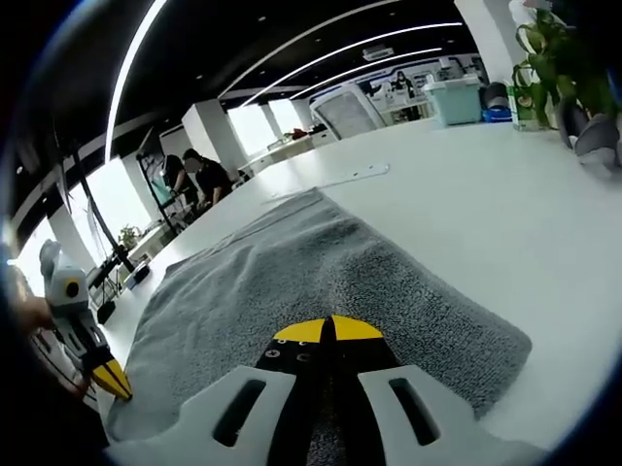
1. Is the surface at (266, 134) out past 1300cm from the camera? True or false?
False.
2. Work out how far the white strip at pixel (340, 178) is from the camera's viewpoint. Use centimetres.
38.2cm.
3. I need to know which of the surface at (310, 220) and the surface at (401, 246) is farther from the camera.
The surface at (310, 220).
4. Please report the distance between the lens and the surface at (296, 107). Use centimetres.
584.8cm.
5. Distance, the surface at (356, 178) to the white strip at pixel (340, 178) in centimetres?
4.6cm.
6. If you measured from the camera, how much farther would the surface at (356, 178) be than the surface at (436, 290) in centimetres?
23.7cm.
